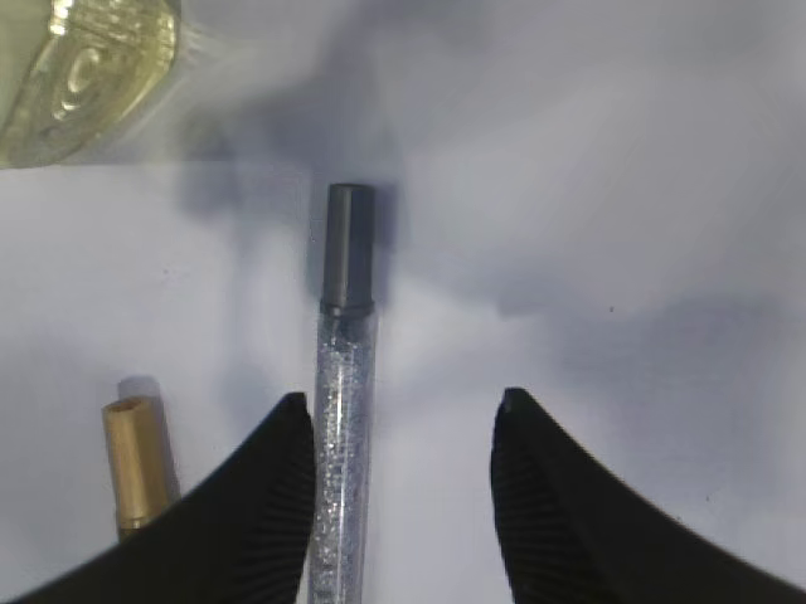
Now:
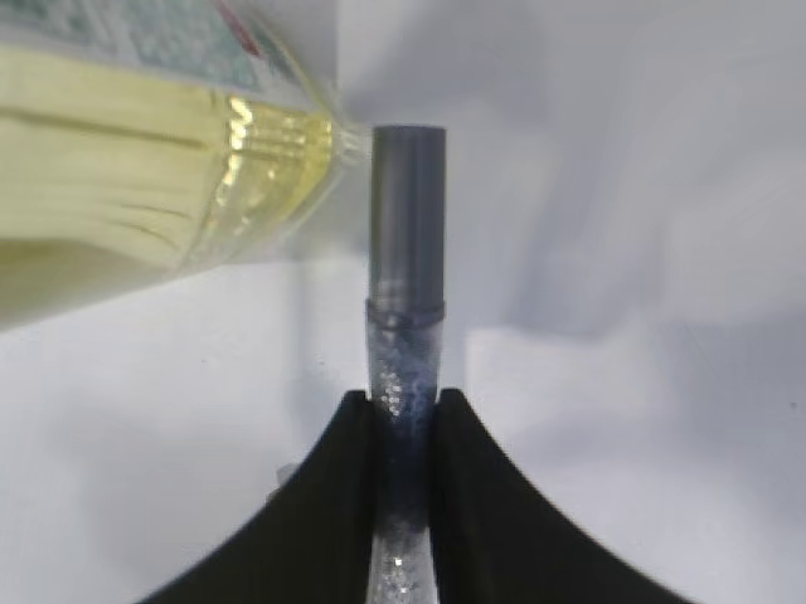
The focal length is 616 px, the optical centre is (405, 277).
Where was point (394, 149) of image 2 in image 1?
moved
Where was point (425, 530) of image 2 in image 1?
moved
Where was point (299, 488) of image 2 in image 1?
on the gripper
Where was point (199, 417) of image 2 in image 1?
[30, 328]
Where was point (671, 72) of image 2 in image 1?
out of view
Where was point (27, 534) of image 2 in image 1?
out of view
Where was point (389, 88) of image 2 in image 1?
out of view
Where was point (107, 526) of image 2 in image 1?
out of view
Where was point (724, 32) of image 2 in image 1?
out of view
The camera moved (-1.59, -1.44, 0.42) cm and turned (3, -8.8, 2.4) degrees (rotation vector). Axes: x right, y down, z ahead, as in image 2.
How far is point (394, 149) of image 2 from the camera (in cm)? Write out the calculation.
Match in image 1: it moved, so can't triangulate
Depth: about 10.1 cm
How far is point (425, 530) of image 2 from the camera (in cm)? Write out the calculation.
Match in image 1: it moved, so can't triangulate
Depth: about 11.3 cm
